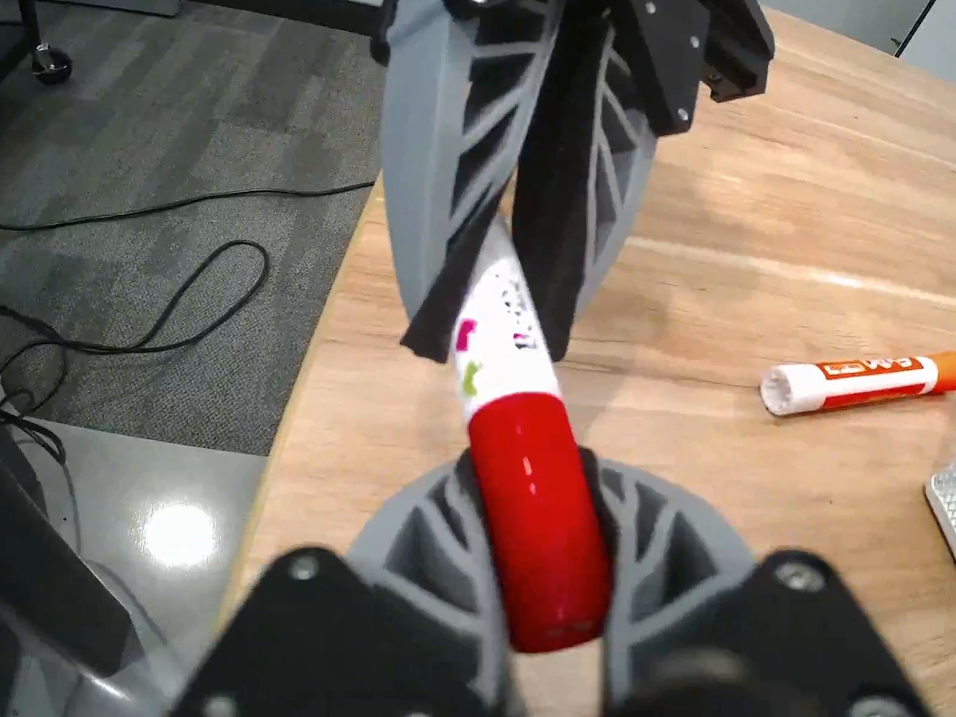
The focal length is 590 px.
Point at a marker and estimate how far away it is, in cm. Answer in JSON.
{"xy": [543, 526], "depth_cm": 8.8}
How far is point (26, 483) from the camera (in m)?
0.624
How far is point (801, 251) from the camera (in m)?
0.310
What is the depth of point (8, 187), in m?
1.045
